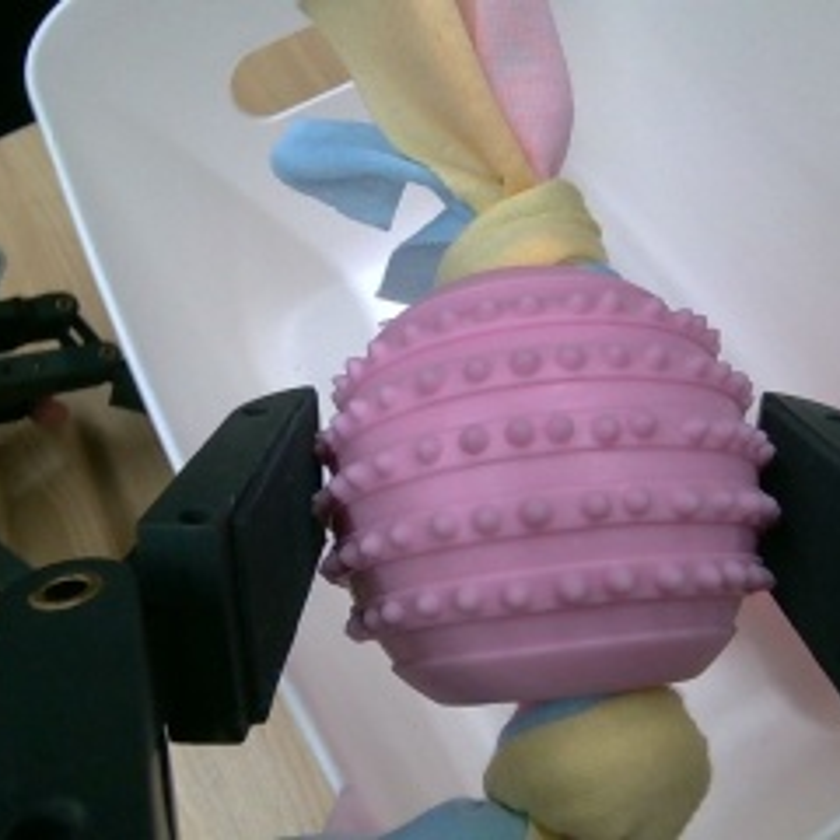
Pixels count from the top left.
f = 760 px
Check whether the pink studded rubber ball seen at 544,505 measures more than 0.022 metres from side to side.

Yes.

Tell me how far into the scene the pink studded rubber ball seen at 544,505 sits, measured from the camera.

2.9 inches, roughly.

